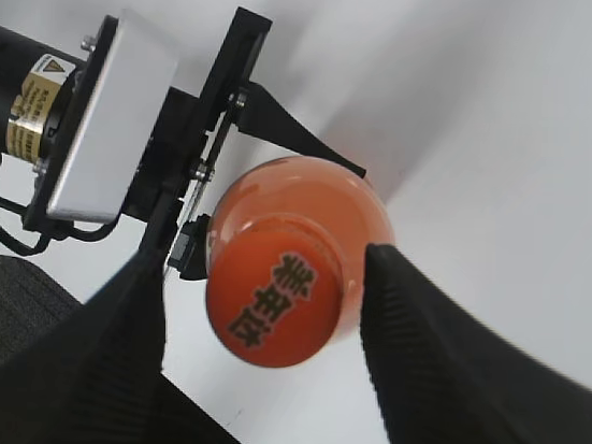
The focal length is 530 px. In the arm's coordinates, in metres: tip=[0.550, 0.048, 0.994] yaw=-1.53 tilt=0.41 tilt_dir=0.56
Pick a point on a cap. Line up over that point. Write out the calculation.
Cap: at (273, 300)
Spot straight below the gripper: (264, 288)
Offset right in the picture ~ 0.004 m
Offset up in the picture ~ 0.002 m
Picture right, in the arm's axes = (cos(yaw), sin(yaw)) = (cos(-1.53), sin(-1.53)) = (0.041, -0.999)
Picture up, in the arm's axes = (-sin(yaw), cos(yaw)) = (0.999, 0.041)
Move = offset right * picture right + offset up * picture up = 0.004 * (0.041, -0.999) + 0.002 * (0.999, 0.041) = (0.002, -0.004) m
New position = tip + move = (0.550, 0.048) + (0.002, -0.004) = (0.552, 0.044) m
Length of the move = sqrt(0.002**2 + (-0.004)**2) = 0.004 m
Lined up before the move (within 0.02 m)? 0.004 < 0.02, so yes
